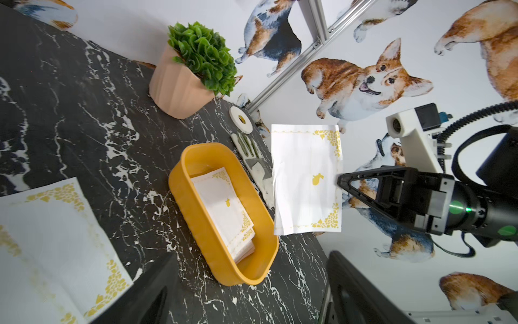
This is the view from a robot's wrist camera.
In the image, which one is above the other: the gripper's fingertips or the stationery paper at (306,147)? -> In the image, the stationery paper at (306,147) is above the gripper's fingertips.
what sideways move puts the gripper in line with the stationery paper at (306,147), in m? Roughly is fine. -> The left/right gap between the gripper fingers and the stationery paper at (306,147) measures 0.07 meters to the right.
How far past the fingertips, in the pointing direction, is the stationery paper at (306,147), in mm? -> The forward distance from the fingertips along the approach axis to the stationery paper at (306,147) is 157 millimeters.
